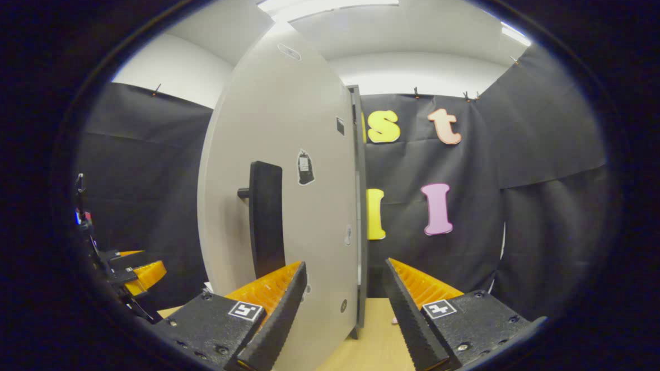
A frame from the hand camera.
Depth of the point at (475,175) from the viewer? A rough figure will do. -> 69 centimeters
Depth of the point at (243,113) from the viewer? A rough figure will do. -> 15 centimeters
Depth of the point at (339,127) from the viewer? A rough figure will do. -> 36 centimeters
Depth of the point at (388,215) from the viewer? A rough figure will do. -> 85 centimeters
